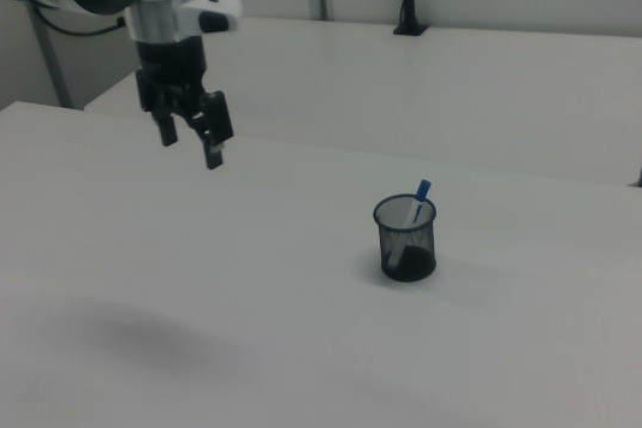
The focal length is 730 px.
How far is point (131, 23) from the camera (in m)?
0.80
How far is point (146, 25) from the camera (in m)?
0.79
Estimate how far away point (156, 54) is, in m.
0.81
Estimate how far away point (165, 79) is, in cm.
82.8
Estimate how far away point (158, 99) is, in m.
0.89
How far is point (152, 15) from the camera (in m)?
0.78
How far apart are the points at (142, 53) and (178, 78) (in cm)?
4.9
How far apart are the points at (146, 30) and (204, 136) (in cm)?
14.1
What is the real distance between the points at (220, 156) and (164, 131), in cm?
10.0
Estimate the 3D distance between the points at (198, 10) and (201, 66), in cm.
7.7
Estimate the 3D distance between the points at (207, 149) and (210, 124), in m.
0.05
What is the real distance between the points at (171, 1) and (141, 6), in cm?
3.2
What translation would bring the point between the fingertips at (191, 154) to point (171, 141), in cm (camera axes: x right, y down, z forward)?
-3.1, -1.8, 2.5
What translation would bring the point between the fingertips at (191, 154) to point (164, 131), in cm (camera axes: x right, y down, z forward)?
-3.7, -3.0, 1.1
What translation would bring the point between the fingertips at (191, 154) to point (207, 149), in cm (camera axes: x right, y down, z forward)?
2.7, -0.4, -5.1
